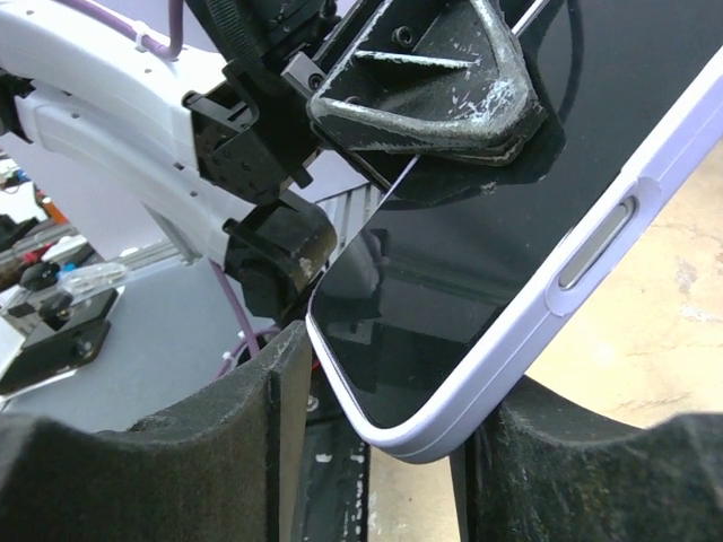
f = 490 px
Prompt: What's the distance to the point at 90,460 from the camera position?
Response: About 43 mm

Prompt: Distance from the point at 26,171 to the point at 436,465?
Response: About 915 mm

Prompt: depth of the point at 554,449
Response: About 53 mm

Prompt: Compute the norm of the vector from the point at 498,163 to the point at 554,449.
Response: About 67 mm

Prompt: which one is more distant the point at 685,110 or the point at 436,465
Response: The point at 436,465

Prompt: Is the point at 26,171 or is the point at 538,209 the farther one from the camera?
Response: The point at 26,171

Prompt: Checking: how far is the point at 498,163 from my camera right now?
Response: About 104 mm

